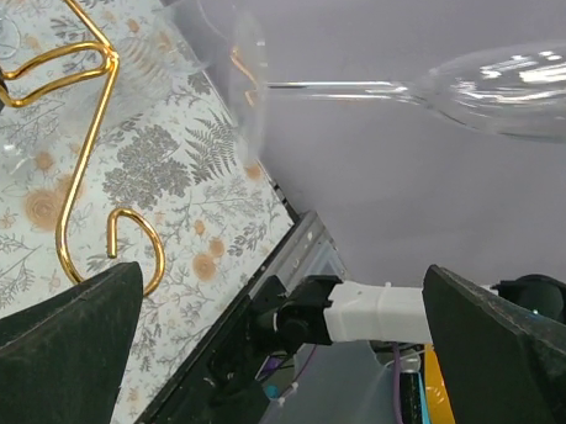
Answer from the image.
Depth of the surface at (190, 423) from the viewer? 564 millimeters
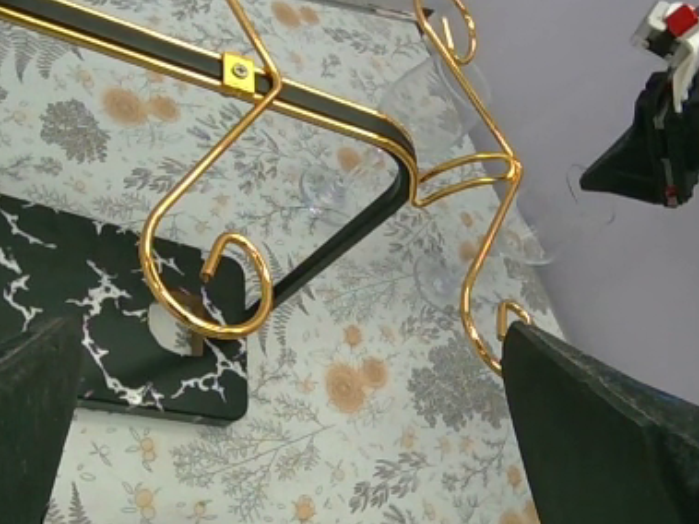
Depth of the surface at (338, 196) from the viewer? 749 millimeters
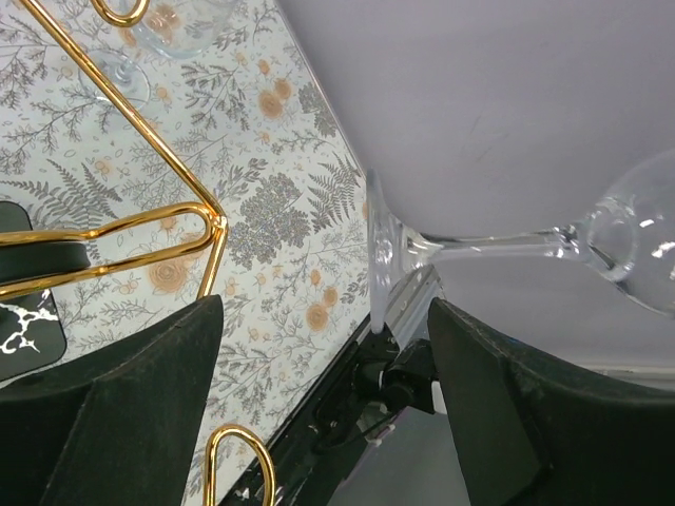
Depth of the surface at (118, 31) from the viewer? 438 millimeters
